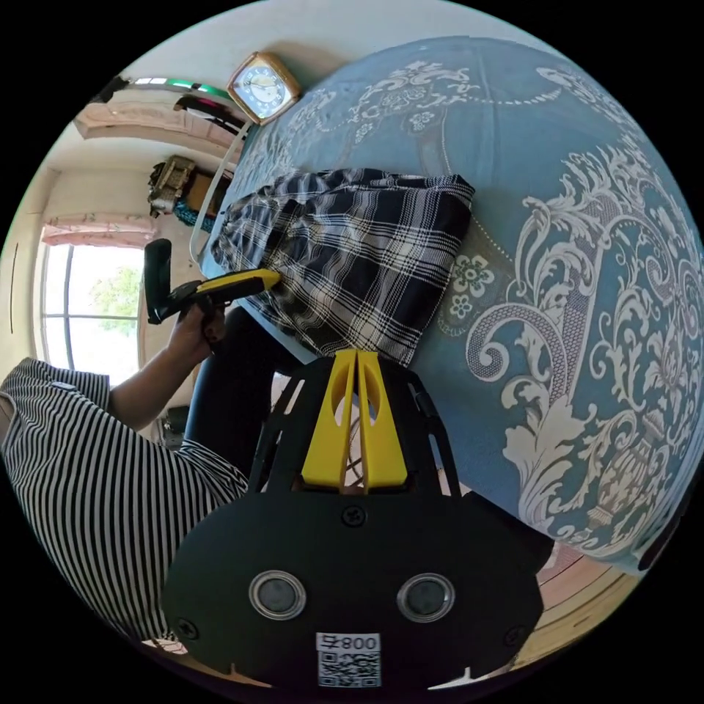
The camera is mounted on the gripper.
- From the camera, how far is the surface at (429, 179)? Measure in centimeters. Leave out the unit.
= 19.7
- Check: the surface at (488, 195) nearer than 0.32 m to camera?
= yes
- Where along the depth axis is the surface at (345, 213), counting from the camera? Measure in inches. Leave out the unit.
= 11.0
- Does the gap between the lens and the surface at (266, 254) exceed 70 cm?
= no
